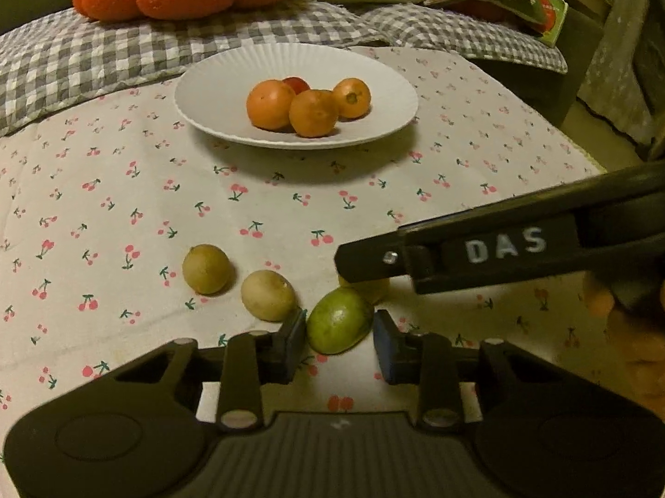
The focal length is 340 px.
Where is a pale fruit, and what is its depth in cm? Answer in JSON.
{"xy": [267, 294], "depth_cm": 16.0}
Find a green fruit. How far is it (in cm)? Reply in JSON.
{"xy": [339, 319], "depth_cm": 14.7}
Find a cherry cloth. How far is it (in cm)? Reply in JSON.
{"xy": [112, 213], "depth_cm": 20.3}
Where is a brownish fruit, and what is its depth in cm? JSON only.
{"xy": [206, 269], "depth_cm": 16.6}
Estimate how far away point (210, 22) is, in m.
0.356
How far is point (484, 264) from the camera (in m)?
0.098
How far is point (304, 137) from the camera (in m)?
0.250
